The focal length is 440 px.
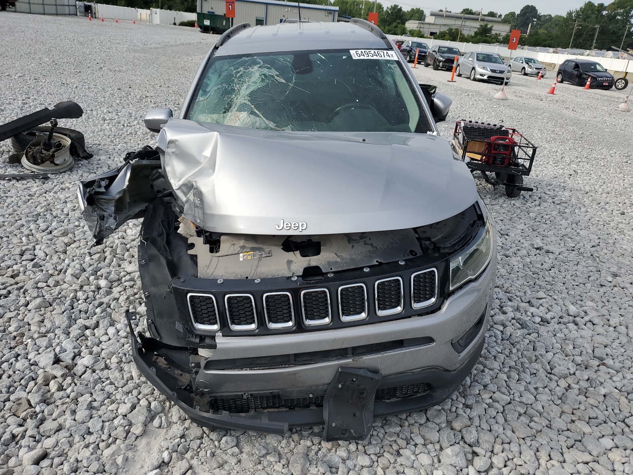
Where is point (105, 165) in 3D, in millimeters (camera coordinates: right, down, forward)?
(-3004, -1026, 6230)

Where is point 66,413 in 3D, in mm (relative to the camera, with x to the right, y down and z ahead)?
(-1401, 984, 2459)

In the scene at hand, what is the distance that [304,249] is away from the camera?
2.06 m

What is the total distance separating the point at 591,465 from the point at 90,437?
103 inches

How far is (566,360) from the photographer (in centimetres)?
301

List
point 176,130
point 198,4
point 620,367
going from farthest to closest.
point 198,4 > point 620,367 > point 176,130

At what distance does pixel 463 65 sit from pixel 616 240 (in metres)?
16.8

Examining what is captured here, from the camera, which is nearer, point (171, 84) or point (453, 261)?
point (453, 261)

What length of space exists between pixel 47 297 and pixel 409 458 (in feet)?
9.58

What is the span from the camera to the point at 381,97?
332 cm

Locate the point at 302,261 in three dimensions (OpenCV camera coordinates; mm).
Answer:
(-65, 113, 2033)

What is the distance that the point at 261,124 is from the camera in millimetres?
3076

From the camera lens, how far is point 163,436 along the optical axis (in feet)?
7.63

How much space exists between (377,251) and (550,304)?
2287 mm

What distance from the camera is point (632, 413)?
258 centimetres

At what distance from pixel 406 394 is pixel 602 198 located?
18.1 ft

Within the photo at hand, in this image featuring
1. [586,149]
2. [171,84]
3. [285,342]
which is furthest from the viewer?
[171,84]

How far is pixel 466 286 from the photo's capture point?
210 centimetres

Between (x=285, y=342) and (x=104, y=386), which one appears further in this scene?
(x=104, y=386)

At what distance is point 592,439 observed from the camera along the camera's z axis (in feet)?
7.85

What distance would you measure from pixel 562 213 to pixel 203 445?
5.09m

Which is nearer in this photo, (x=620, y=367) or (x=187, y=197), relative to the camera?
(x=187, y=197)

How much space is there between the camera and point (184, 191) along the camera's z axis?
2164 mm
